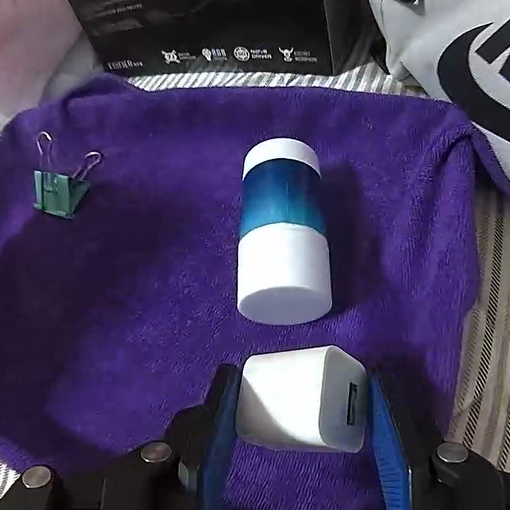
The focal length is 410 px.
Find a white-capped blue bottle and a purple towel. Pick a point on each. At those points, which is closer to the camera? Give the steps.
White-capped blue bottle: at (282, 249), depth: about 14.4 cm
Purple towel: at (63, 346), depth: about 17.8 cm
Compare the depths: 14.4 < 17.8
Closer: white-capped blue bottle
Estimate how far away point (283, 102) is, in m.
0.193
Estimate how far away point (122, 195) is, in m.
0.220
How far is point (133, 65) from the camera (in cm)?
28.6
